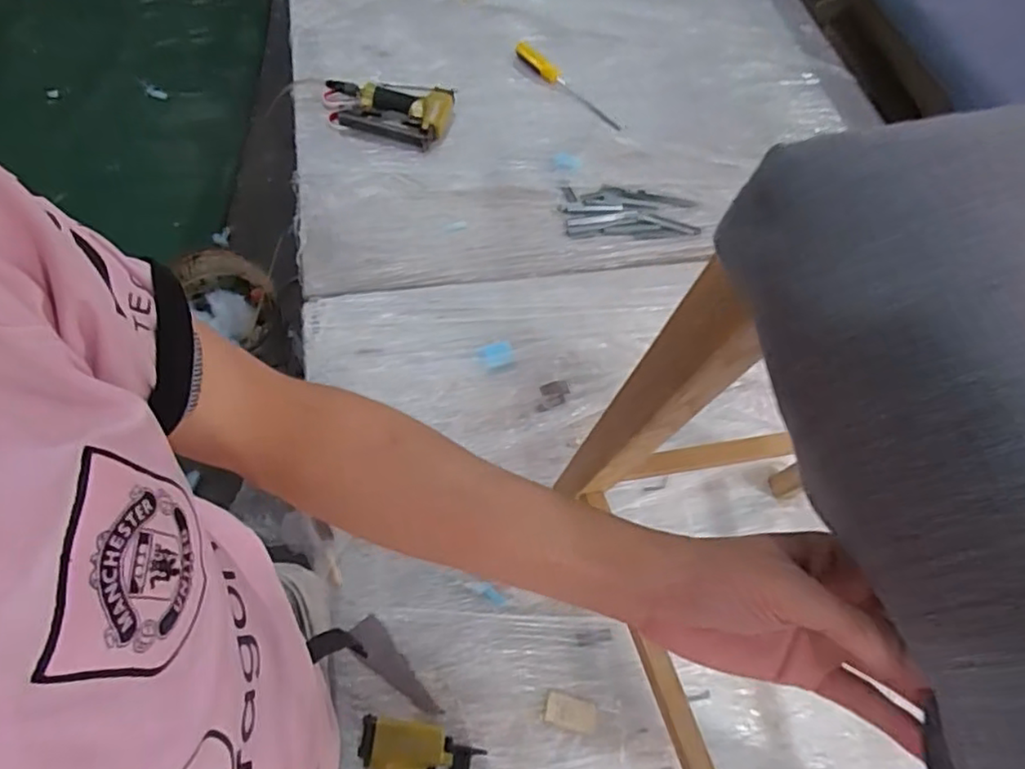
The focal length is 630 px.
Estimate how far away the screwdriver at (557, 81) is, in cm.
130.1
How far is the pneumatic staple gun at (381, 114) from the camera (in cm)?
121.6
